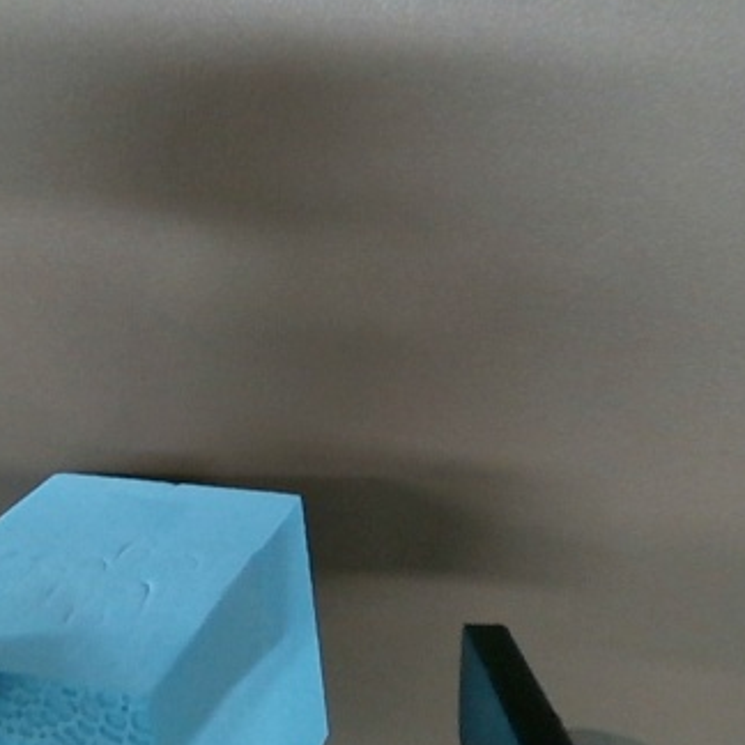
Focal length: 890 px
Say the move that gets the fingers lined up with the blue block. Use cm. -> left by 1.2, up by 1.0
